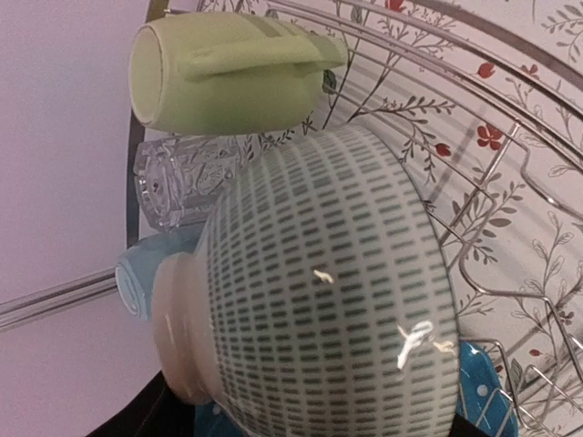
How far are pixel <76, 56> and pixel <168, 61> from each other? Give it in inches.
9.1 inches
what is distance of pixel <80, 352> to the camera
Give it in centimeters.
36.8 centimeters
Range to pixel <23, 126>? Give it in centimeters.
24.5 centimeters
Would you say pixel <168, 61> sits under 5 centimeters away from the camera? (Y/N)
N
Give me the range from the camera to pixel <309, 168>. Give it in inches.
2.4 inches
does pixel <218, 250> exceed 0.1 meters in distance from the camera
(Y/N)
N
